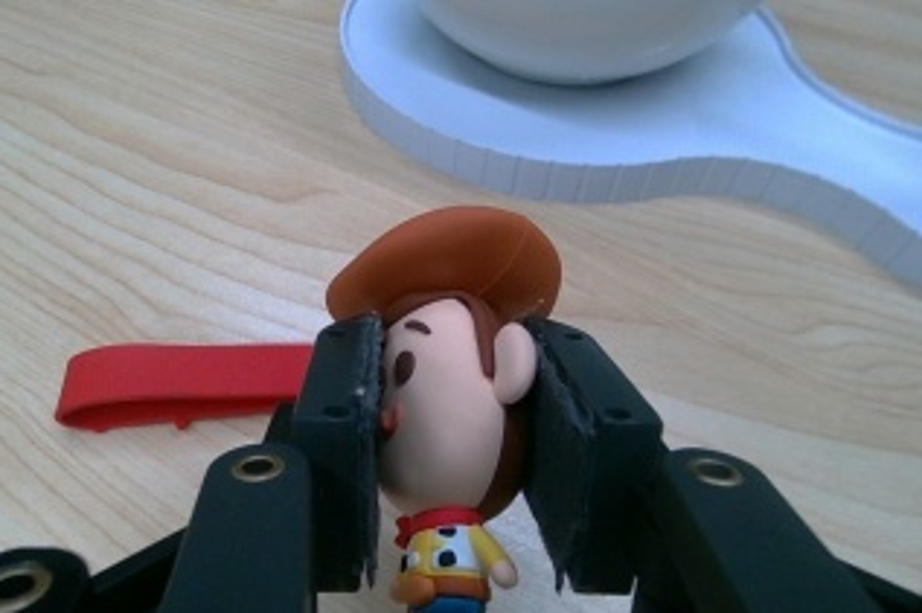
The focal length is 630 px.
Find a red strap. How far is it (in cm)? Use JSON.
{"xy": [135, 384], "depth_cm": 15.0}
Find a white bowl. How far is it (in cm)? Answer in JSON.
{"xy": [568, 42], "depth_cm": 18.0}
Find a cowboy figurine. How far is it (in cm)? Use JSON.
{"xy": [455, 274], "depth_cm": 10.1}
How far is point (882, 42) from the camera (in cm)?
26.3
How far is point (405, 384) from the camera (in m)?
0.094
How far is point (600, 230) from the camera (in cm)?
19.5
